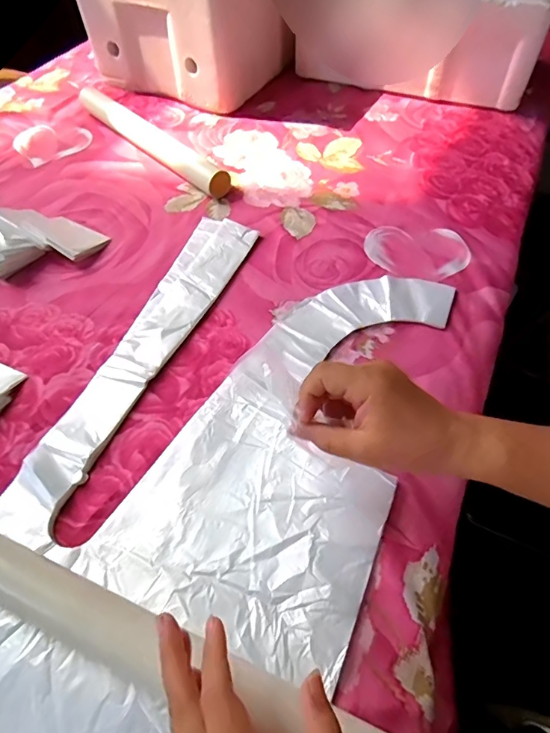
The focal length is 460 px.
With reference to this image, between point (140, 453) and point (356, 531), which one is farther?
point (140, 453)

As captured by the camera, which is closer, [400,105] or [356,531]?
[356,531]

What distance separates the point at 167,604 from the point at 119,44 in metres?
0.836

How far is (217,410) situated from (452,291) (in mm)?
298

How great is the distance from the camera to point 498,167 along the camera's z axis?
2.185 feet

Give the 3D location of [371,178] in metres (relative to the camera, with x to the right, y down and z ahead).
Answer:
(0.138, -0.268, 0.653)

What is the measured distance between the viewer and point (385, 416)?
0.294 metres

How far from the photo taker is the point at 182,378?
46.7 cm

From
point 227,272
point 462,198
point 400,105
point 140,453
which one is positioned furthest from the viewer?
point 400,105

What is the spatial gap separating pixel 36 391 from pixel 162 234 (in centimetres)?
26.0

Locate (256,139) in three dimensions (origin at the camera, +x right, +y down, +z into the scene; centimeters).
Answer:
(-2.9, -35.5, 71.9)

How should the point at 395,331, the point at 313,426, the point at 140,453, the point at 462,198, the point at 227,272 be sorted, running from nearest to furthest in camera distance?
the point at 313,426
the point at 140,453
the point at 395,331
the point at 227,272
the point at 462,198

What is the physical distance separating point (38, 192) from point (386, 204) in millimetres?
485

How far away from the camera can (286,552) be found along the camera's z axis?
361 mm

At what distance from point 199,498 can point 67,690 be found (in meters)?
0.154

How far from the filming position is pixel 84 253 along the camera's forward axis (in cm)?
56.9

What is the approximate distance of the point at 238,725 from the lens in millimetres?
225

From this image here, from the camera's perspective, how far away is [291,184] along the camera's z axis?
2.133ft

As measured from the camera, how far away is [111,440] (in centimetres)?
42.9

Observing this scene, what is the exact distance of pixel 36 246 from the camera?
550 millimetres

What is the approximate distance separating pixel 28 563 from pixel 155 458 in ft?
0.406

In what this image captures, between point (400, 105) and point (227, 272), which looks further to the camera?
point (400, 105)

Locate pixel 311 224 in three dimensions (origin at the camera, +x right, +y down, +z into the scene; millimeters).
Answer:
(48, -186, 599)
